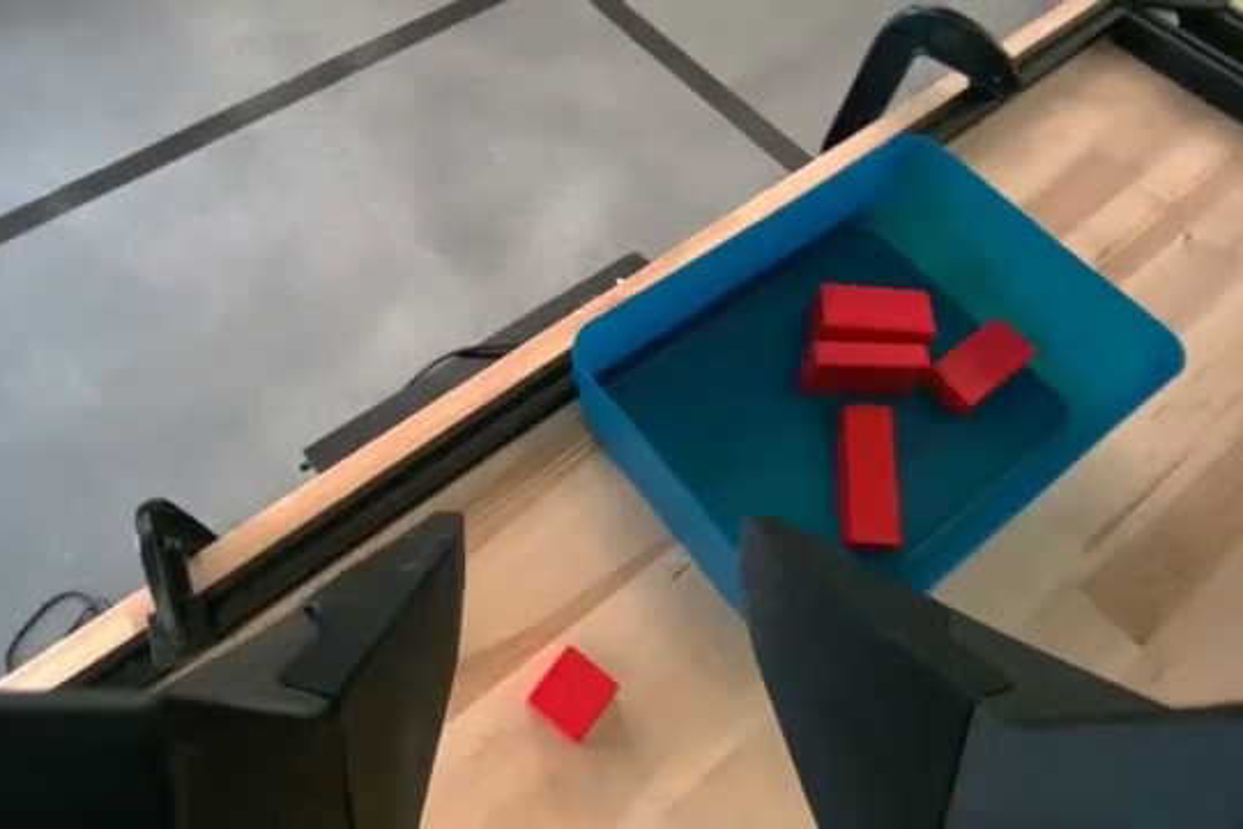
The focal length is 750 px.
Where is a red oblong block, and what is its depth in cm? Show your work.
Location: (868, 424)
Edges: (865, 405), (872, 548)
Size in the image = √((872 − 865)² + (548 − 405)²) = 143 px
Physical size ≈ 7.6 cm
Depth = focal length × physical size ÷ size in the image = 750 × 7.6 ÷ 143 = 39.9 cm
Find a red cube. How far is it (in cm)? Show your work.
Location: (576, 689)
Edges: (552, 721), (596, 665)
Size in the image = √((596 − 552)² + (721 − 665)²) = 71 px
Physical size ≈ 3.0 cm
Depth = focal length × physical size ÷ size in the image = 750 × 3.0 ÷ 71 = 31.7 cm
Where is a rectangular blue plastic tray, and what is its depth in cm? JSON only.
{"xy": [705, 422], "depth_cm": 40.6}
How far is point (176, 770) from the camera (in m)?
0.035
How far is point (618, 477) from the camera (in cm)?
39.2
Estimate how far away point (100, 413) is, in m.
1.373
